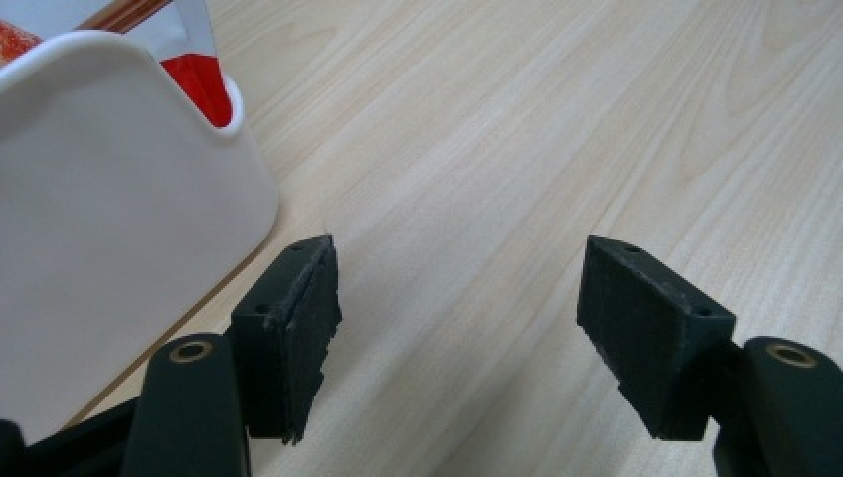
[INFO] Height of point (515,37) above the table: 0 mm
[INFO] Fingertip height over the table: 31 mm
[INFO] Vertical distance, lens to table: 135 mm
